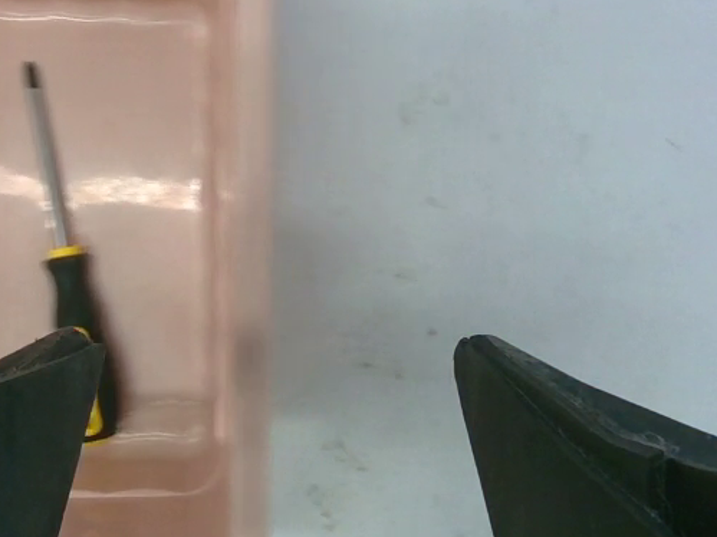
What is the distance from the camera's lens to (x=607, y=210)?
0.374 m

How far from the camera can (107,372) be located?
0.319m

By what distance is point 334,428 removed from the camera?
354mm

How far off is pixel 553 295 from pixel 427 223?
3.36 inches

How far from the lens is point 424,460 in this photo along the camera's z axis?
1.197 feet

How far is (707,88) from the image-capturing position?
1.247 feet

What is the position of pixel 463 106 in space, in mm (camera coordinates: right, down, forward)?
(57, -90, 354)

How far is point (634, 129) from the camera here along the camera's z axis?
374 mm

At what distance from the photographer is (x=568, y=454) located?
0.094 meters

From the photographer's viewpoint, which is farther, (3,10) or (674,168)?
(674,168)

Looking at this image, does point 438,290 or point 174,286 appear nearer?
point 174,286

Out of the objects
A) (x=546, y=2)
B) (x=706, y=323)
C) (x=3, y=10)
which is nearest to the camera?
(x=3, y=10)

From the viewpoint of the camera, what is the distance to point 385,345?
356 mm

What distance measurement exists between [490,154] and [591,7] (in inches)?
3.95

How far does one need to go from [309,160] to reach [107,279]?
0.127 m

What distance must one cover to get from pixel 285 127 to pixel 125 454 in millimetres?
198

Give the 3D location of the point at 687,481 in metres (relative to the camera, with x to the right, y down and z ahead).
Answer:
(0.034, 0.022, 0.068)

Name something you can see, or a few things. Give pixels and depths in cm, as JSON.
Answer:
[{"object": "bin", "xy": [246, 204], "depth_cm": 19.5}]
